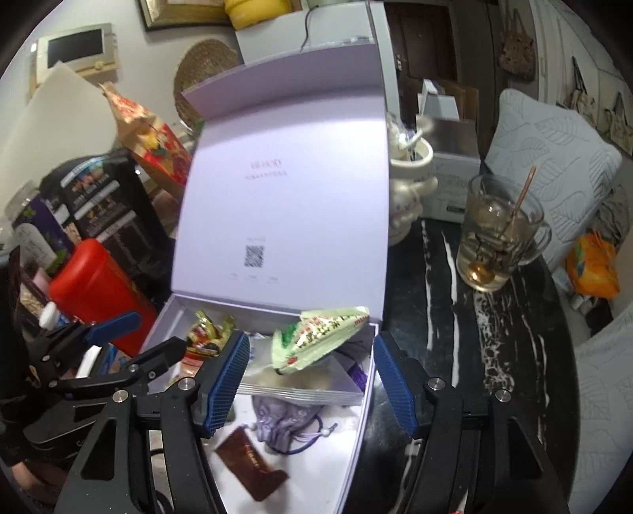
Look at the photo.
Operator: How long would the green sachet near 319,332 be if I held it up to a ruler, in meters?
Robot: 0.070 meters
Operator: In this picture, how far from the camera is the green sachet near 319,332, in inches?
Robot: 6.4 inches
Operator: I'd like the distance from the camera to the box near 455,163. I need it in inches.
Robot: 9.7 inches
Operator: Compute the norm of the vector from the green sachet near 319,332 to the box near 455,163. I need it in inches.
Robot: 10.3 inches
